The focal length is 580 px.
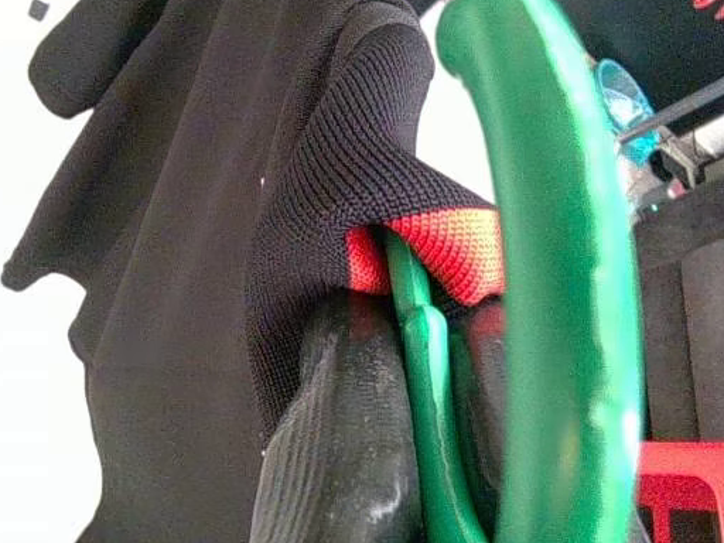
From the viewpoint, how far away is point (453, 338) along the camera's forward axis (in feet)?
0.22

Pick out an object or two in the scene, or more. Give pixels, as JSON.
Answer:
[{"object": "green hanger", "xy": [549, 289]}]

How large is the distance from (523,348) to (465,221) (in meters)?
0.03

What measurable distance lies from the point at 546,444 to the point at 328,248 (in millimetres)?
39

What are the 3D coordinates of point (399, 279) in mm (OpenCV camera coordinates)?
(5, 1, 73)

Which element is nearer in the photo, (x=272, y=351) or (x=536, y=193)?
(x=536, y=193)

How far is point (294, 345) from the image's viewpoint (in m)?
0.08

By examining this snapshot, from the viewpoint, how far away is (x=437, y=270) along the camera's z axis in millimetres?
72

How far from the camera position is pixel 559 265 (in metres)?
0.04

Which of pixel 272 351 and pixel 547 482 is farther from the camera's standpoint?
pixel 272 351

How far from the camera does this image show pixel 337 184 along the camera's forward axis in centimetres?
7.5

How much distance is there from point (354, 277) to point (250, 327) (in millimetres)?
22

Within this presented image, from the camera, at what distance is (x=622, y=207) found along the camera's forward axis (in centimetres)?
4.5

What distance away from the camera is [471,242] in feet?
0.23

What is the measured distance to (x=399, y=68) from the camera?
94 mm

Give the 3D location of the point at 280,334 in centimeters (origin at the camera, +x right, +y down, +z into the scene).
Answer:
(-1.2, 0.9, 8.5)
